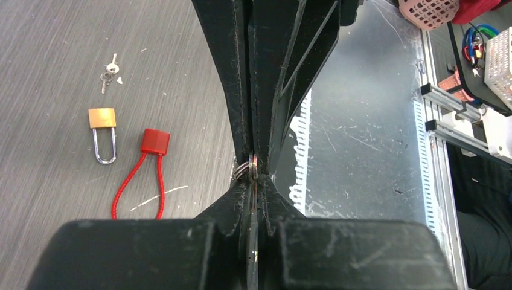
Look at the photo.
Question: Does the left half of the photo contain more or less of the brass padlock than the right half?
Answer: More

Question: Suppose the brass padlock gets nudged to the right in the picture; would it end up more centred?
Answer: Yes

